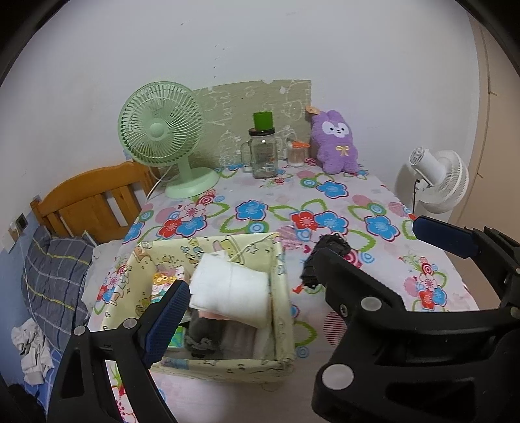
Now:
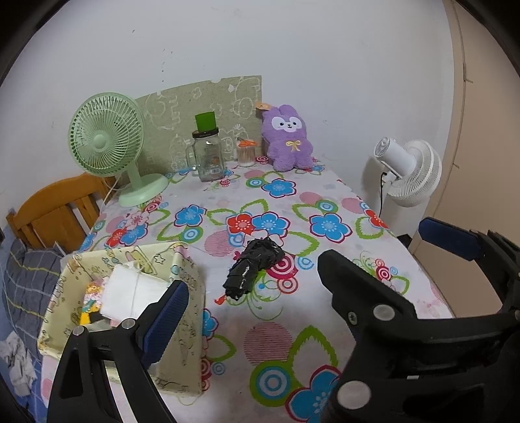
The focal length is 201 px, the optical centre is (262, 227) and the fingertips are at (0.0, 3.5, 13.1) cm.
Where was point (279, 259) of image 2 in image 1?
[346, 253]
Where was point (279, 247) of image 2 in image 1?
[347, 243]
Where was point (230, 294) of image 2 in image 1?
[309, 284]
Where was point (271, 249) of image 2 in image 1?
[341, 244]
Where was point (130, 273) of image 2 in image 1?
[223, 263]
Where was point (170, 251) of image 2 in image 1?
[265, 241]
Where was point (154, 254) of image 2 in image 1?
[248, 244]
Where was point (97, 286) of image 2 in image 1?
[169, 277]
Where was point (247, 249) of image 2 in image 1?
[321, 243]
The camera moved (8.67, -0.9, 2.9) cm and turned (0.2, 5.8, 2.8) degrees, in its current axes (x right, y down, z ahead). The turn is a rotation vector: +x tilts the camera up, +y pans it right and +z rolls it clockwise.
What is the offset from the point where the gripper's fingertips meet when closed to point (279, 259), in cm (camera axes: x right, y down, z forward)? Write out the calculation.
Same point in image 1: (346, 253)
Lens distortion: too large to triangulate
Depth by eye ≈ 29.7 cm
Right of the camera ≈ 2.7 cm
Down from the camera ≈ 4.7 cm
From the fingertips = (right, down, depth) − fingertips = (2.7, 4.7, 29.7) − (0.0, 3.5, 13.1) = (2.7, 1.2, 16.6) cm
Between the fingers? no
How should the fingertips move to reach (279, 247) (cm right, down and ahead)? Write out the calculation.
Same point in image 1: (347, 243)
Lens distortion: too large to triangulate
Depth by eye ≈ 30.5 cm
Right of the camera = (x − centre x) × depth / focal length = (279 − 262) × 30.5 / 201 = 2.6 cm
Down from the camera = (y − centre y) × depth / focal length = (247 − 227) × 30.5 / 201 = 3.0 cm
From the fingertips = (right, down, depth) − fingertips = (2.6, 3.0, 30.5) − (0.0, 3.5, 13.1) = (2.6, -0.5, 17.4) cm
Between the fingers? no
